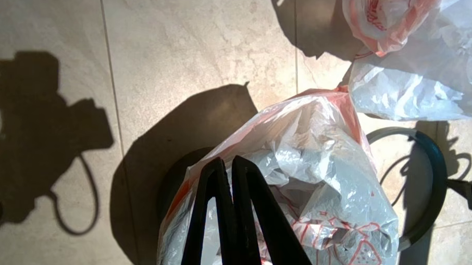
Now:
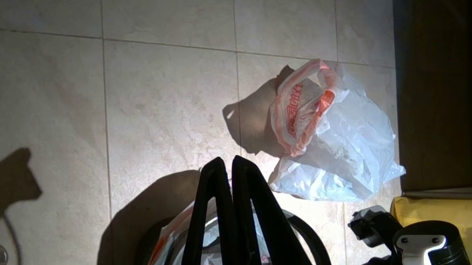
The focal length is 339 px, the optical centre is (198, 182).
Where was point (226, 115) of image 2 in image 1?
[276, 1]
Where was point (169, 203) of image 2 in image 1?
[198, 131]
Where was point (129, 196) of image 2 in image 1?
[145, 125]
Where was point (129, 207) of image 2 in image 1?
[145, 140]
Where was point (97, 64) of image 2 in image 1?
out of view
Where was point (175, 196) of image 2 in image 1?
[206, 122]
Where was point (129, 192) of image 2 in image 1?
[144, 119]
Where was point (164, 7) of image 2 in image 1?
out of view
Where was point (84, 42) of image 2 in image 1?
out of view
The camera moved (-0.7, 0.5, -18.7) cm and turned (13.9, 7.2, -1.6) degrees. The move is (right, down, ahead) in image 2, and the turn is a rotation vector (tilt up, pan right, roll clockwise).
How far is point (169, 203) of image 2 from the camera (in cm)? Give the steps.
Match in image 1: (198, 131)
Lens distortion: small
Without the rotation = (198, 131) rotated by (-13.9, -7.2, 1.6) degrees = (155, 213)
Disparity in x = 155 - 169 = -14 px
Pixels from centre = 155 - 198 = -43 px
Depth = (focal length · move right - pixels from centre · move ahead) / disparity = (339 · (-0.7) - (-43) · (-18.7)) / (-14) = (-237.3 - 804.1) / (-14) = -1041.4 / (-14) = 74.4 cm
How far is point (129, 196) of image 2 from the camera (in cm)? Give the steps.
Match in image 1: (145, 125)
Lens distortion: small
Without the rotation = (145, 125) rotated by (-13.9, -7.2, 1.6) degrees = (101, 205)
Disparity in x = 101 - 129 = -28 px
Pixels from centre = 101 - 198 = -97 px
Depth = (focal length · move right - pixels from centre · move ahead) / disparity = (339 · (-0.7) - (-97) · (-18.7)) / (-28) = (-237.3 - 1813.9) / (-28) = -2051.2 / (-28) = 73.3 cm
